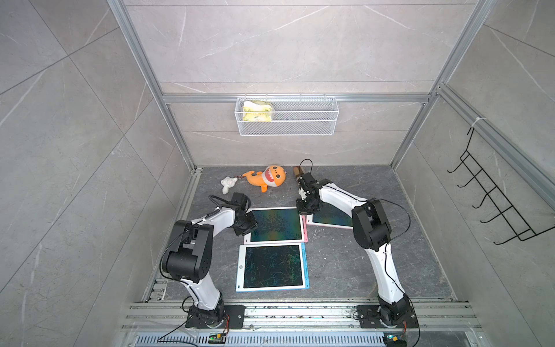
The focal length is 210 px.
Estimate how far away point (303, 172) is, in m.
1.152
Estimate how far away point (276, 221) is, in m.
0.997
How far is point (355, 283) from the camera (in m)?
0.828
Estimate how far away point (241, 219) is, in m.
0.734
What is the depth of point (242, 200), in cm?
80.7
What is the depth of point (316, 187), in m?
0.763
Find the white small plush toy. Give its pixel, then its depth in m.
(227, 183), 1.100 m
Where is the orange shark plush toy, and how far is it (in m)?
(272, 175), 1.069 m
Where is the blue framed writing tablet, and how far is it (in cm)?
(263, 267), 86.0 cm
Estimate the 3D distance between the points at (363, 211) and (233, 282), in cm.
57.1
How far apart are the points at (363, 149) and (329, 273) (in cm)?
69.6
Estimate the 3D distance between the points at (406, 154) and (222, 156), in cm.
103.6
